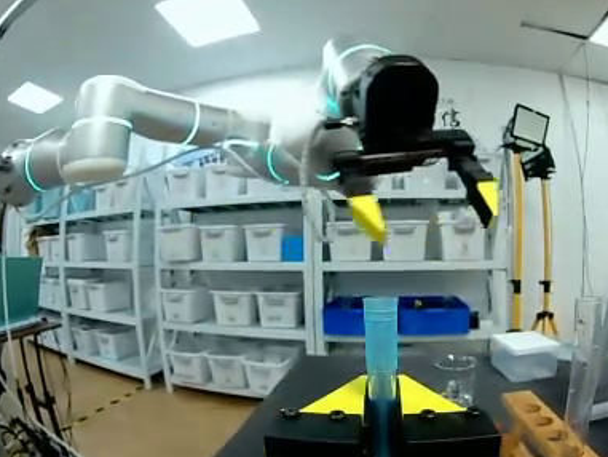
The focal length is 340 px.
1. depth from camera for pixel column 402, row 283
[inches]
It's roughly 91.7 in from the lens.
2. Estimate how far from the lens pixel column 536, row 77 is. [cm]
Pixel column 536, row 77 sits about 216.5 cm away.
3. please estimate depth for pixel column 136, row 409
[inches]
I'd estimate 73.9 in.
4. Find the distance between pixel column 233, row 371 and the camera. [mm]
About 2053 mm from the camera.
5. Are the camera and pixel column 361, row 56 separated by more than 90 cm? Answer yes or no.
No.
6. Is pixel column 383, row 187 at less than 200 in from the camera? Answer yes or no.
Yes.
